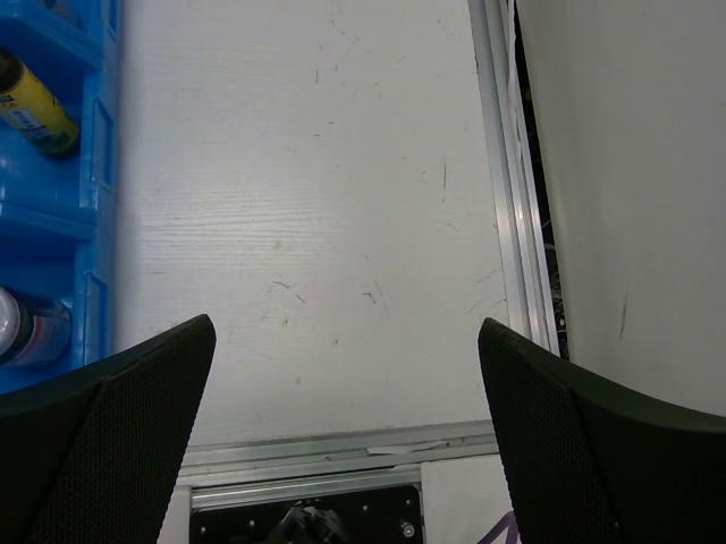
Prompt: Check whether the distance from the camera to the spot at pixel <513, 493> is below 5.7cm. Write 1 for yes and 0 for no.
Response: 0

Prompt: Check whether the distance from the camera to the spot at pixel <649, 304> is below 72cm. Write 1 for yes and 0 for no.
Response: 1

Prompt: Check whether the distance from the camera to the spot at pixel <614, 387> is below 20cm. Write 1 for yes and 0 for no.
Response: 1

